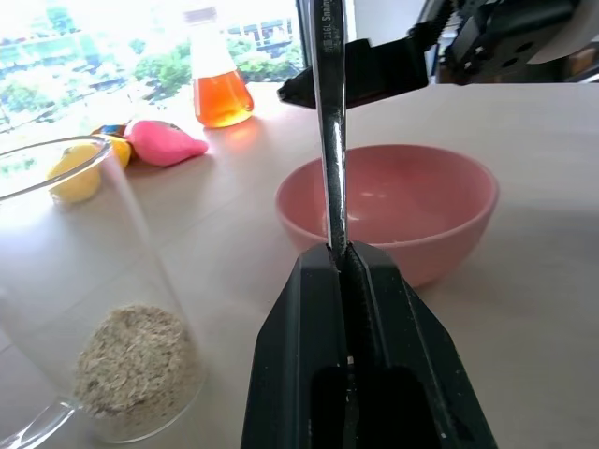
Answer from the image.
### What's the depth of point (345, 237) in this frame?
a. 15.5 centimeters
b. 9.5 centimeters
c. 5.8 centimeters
b

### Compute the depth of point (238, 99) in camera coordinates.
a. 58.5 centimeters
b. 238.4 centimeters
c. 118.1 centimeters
a

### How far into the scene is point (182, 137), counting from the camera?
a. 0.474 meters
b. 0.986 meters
a

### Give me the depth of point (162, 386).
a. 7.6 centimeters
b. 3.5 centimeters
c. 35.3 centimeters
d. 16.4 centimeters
d

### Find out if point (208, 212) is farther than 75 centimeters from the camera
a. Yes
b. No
b

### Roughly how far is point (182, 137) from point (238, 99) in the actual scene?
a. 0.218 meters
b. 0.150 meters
b

